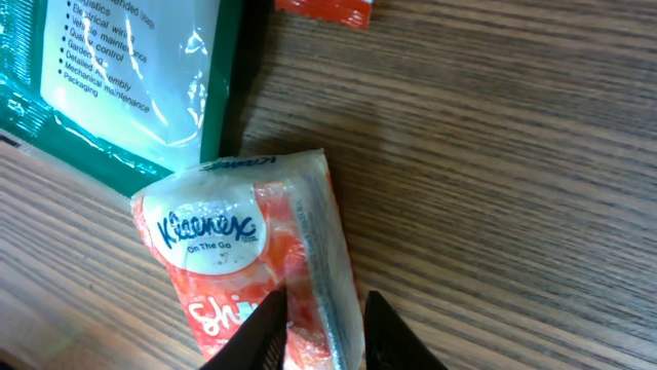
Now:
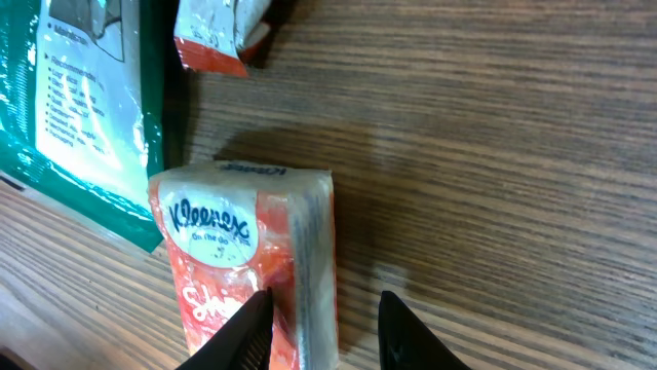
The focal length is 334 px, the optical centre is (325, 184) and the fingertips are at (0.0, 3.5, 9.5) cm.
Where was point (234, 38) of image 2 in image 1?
out of view
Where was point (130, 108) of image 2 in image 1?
[194, 53]
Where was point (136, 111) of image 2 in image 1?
[201, 57]
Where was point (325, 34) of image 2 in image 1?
out of view
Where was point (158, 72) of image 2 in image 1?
[239, 9]
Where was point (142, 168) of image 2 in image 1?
[195, 129]
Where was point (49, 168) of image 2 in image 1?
[53, 120]
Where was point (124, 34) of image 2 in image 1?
out of view
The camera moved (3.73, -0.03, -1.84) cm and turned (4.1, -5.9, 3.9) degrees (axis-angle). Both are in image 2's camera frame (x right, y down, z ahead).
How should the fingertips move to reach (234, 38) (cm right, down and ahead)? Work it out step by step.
Match in image 1: out of view, so can't triangulate
Depth ≈ 8.4 cm
Right of the camera = (x − centre x) × depth ÷ focal length = (234 − 325) × 8.4 ÷ 334 = -2.3 cm
Down from the camera = (y − centre y) × depth ÷ focal length = (38 − 184) × 8.4 ÷ 334 = -3.7 cm
From the fingertips = (right, down, depth) − fingertips = (-2.3, -3.7, 8.4) − (0.0, 3.5, 9.5) = (-2.3, -7.2, -1.1) cm
Is that point where the fingertips would close? no
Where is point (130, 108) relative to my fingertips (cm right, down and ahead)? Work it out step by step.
Match in image 1: (194, 53)
Lens distortion: small
Without the rotation = (194, 53) rotated by (-4.1, 5.9, -3.9) degrees = (228, 91)
Shift in x = 228 − 130 = 98 px
Pixels from centre = 228 − 325 = -97 px
Depth = (focal length × move right − pixels from centre × move ahead) ÷ shift = (334 × 3.73 − (-97) × (-1.84)) ÷ 98 = (1245.82 − 178.48) ÷ 98 = 1067.34 ÷ 98 = 10.9 cm
Right of the camera = (x − centre x) × depth ÷ focal length = (130 − 325) × 10.9 ÷ 334 = -6.4 cm
Down from the camera = (y − centre y) × depth ÷ focal length = (108 − 184) × 10.9 ÷ 334 = -2.5 cm
From the fingertips = (right, down, depth) − fingertips = (-6.4, -2.5, 10.9) − (0.0, 3.5, 9.5) = (-6.4, -6.0, 1.4) cm
Is that point where the fingertips would close? no
